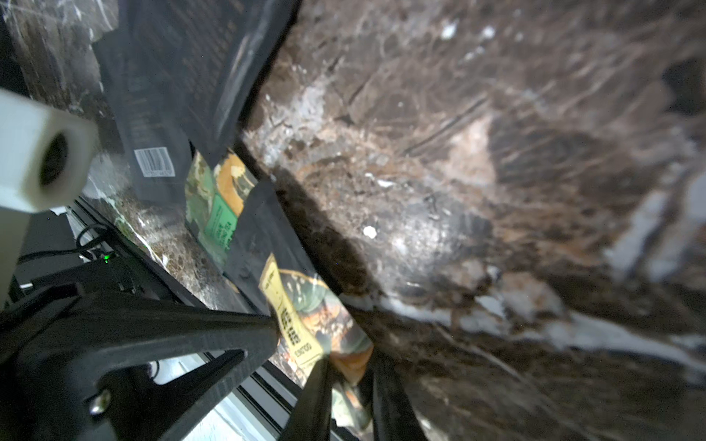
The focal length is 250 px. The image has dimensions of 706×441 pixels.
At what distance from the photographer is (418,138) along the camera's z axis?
0.216ft

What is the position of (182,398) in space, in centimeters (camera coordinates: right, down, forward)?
(-6.8, 6.6, 10.1)

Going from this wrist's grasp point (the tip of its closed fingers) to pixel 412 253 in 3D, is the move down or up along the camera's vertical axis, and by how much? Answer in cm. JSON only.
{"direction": "up", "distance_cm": 4.3}

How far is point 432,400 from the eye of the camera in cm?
8.7

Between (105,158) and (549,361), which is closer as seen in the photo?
(549,361)

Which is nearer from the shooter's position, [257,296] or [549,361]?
[549,361]

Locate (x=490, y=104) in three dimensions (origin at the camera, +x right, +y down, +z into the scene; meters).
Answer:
(0.031, -0.025, 0.055)

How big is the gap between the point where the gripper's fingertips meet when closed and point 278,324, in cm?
3.9

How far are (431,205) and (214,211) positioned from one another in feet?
0.336

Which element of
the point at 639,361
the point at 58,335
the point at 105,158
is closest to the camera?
the point at 639,361

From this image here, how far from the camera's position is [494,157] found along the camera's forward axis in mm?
57

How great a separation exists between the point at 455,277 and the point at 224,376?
0.102 m

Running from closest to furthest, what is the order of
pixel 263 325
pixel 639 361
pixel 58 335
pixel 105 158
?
pixel 639 361
pixel 58 335
pixel 263 325
pixel 105 158

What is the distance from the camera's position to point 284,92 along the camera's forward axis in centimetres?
8.7

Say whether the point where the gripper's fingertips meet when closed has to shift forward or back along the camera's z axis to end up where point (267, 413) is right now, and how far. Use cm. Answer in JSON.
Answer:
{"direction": "forward", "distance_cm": 6.9}

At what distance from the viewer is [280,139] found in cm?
9.4

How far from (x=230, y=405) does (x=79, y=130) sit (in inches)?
7.53

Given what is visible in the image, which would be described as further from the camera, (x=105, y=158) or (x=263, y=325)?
(x=105, y=158)

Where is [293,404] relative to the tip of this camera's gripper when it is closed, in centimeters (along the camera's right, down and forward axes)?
(-3.3, 4.6, 4.9)

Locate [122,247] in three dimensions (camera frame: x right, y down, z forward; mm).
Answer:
(-244, 21, 265)

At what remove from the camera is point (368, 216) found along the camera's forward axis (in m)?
0.081

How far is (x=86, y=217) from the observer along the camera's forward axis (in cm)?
34.7

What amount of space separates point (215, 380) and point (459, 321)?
0.100 metres

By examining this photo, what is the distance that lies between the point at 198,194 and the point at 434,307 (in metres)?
0.120

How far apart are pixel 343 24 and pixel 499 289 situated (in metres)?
0.079

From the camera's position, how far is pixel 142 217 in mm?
212

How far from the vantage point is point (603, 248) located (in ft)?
0.167
